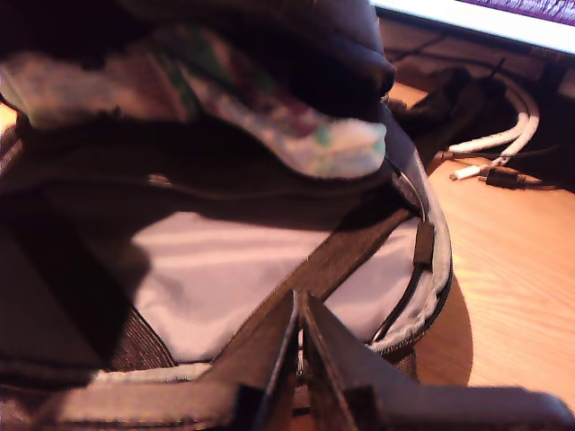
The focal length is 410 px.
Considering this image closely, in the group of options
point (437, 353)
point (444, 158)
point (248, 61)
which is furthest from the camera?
point (444, 158)

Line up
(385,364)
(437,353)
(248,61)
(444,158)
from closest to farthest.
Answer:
(385,364) → (248,61) → (437,353) → (444,158)

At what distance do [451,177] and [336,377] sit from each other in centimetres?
42.9

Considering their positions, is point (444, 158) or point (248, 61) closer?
point (248, 61)

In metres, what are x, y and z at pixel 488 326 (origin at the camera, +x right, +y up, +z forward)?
(0.162, -0.091, 0.341)

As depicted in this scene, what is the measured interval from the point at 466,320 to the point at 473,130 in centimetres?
25.5

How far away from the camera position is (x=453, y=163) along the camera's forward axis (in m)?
0.48

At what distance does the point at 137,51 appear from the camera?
223 mm

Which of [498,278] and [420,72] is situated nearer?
[498,278]

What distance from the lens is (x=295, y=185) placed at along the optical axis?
248 millimetres

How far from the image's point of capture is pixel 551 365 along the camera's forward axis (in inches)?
12.42

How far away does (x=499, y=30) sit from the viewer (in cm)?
42.7

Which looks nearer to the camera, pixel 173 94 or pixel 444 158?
pixel 173 94

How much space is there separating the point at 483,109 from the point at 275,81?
1.254 ft

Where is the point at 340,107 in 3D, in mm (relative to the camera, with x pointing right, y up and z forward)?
(26, 61, 226)

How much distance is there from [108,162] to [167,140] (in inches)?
1.50

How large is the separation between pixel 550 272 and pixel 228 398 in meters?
0.40

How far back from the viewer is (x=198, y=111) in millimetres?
254

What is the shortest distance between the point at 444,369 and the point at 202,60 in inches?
11.04

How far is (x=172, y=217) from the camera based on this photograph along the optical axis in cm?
25.7

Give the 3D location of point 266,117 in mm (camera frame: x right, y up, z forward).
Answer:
(-15, 56, 226)

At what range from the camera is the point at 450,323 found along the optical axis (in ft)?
1.13

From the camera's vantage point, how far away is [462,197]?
17.55 inches
